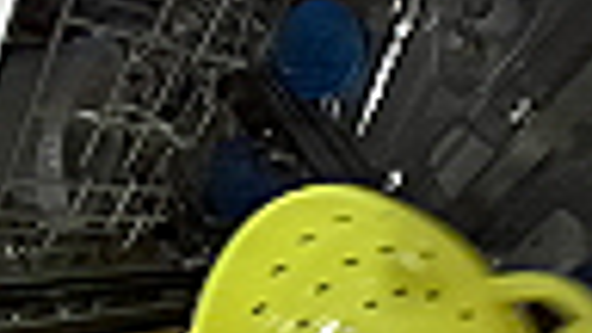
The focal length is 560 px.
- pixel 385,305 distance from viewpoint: 24.9 cm
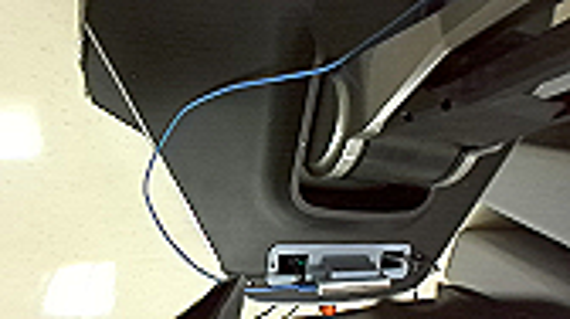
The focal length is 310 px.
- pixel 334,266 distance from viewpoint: 38.8 cm
